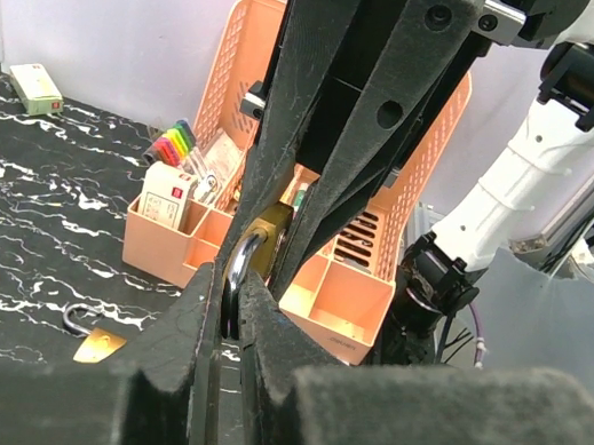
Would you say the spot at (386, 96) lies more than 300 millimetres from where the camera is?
nope
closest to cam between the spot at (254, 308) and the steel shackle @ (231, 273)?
the spot at (254, 308)
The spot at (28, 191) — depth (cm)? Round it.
65 centimetres
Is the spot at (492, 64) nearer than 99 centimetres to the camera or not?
yep
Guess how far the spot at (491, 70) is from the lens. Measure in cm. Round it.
76 centimetres
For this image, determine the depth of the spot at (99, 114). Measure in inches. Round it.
33 inches
